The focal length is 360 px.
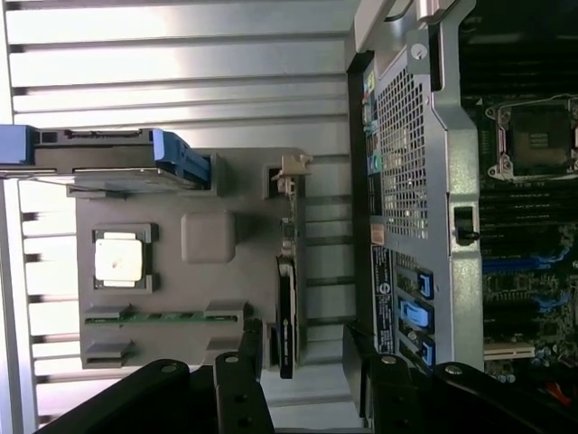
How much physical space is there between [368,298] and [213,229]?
0.631ft

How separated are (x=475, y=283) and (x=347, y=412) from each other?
0.786ft

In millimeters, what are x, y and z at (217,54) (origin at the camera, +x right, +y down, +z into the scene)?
(-68, -160, 340)

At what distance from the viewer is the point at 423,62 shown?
0.632 feet

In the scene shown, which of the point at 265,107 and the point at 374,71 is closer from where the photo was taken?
the point at 374,71

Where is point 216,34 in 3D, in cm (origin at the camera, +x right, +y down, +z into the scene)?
(-6.9, -17.8, 33.8)

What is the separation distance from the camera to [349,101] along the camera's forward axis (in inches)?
12.92

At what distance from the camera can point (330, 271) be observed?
1.151ft

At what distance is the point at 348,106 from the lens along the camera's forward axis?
33.1 centimetres

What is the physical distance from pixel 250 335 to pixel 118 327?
236 mm

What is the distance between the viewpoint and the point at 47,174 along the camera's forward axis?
0.189 meters

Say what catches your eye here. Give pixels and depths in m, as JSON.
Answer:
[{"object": "holder", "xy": [208, 237], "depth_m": 0.200}, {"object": "gpu", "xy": [286, 303], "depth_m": 0.268}]

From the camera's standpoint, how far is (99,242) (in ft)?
1.052

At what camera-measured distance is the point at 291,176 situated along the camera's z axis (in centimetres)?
24.8

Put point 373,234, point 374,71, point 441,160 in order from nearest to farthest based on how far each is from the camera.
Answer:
point 441,160 → point 374,71 → point 373,234

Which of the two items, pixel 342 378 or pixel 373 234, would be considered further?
pixel 342 378

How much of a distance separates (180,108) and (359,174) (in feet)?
0.600

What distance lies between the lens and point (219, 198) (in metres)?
0.340
